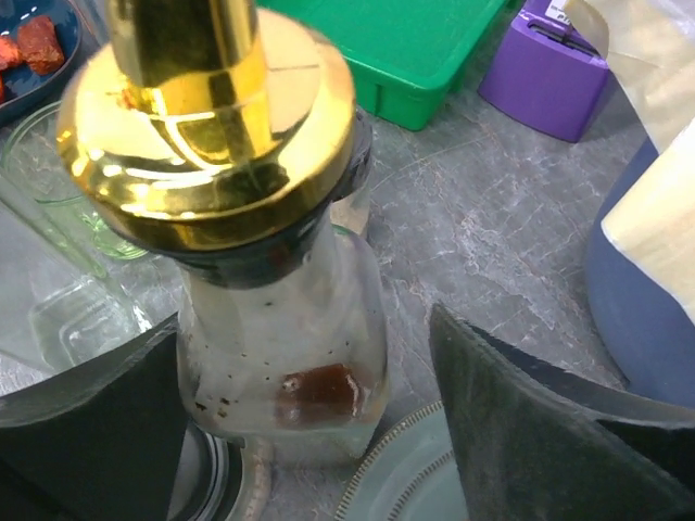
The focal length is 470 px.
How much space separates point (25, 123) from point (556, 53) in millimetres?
436

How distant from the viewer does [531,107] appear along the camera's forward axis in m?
0.381

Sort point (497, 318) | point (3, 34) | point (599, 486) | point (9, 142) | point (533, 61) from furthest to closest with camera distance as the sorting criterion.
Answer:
1. point (3, 34)
2. point (9, 142)
3. point (533, 61)
4. point (497, 318)
5. point (599, 486)

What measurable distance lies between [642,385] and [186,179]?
0.280 metres

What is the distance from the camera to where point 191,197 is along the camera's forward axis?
64 mm

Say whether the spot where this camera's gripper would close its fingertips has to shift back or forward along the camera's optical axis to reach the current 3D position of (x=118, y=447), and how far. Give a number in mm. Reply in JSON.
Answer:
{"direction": "back", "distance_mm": 64}

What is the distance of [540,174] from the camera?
0.372 metres

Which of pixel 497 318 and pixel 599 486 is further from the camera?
pixel 497 318

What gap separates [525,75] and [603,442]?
0.363m

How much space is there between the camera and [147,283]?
0.327m

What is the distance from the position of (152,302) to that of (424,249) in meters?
0.196

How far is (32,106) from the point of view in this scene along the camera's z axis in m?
0.395

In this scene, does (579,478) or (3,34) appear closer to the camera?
(579,478)

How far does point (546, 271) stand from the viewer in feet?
1.094

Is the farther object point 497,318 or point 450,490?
point 497,318

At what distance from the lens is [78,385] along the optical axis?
0.268 feet

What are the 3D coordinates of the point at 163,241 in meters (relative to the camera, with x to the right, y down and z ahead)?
(-0.027, -0.003, 0.068)

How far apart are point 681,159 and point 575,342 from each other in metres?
0.206

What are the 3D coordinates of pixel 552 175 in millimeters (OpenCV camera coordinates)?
(157, -66, 371)

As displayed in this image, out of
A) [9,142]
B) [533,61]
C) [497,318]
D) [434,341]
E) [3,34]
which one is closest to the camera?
[434,341]

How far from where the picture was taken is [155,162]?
0.208 ft

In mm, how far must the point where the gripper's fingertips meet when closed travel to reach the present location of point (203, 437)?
74

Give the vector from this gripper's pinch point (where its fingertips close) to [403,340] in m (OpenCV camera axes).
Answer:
(0.047, 0.035, 0.161)

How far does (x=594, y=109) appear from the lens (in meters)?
0.358

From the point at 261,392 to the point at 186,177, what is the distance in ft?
0.235

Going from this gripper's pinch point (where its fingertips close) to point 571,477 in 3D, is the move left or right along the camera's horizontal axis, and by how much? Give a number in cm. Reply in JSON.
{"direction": "right", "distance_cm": 4.2}

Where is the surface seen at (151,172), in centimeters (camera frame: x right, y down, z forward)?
(-2.7, -1.2, 6.3)
